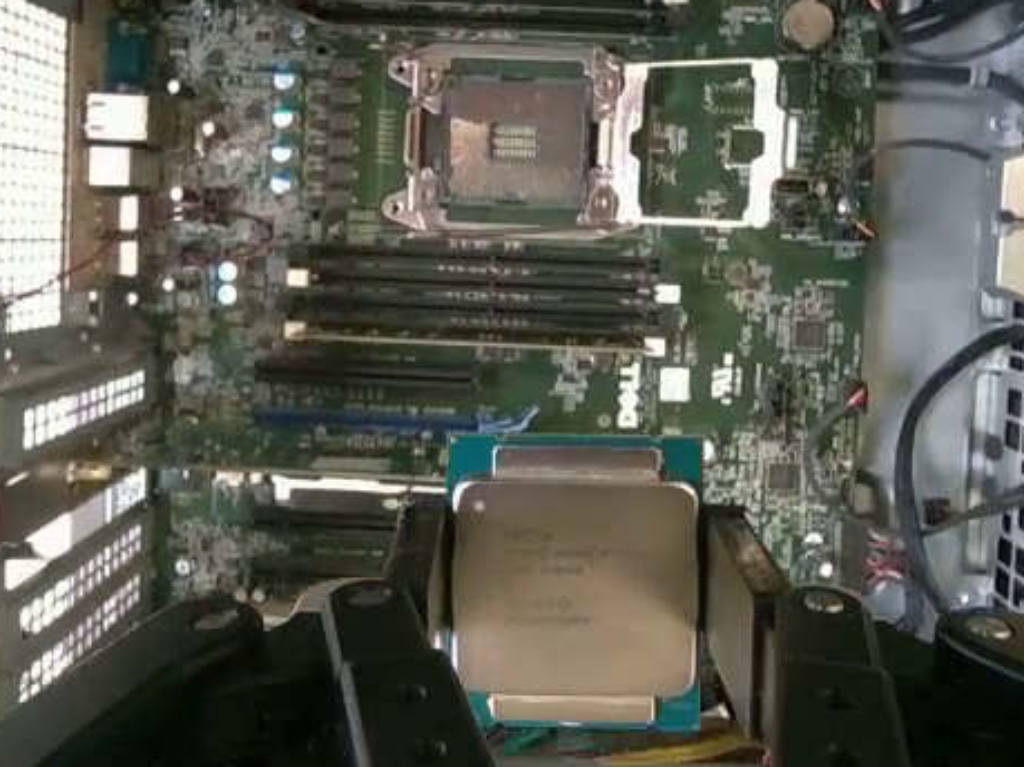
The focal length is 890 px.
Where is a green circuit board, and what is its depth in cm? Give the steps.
Position in the image: (337, 335)
Endpoints: (149, 227), (865, 253)
Size in pixels = √((865 − 149)² + (253 − 227)²) = 716 px
True size ≈ 28.9 cm
Distance from the camera = focal length × true size / size in pixels = 890 × 28.9 / 716 = 35.9 cm
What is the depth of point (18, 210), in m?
0.293
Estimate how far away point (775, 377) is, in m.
0.356
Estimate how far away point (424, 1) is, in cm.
35.2
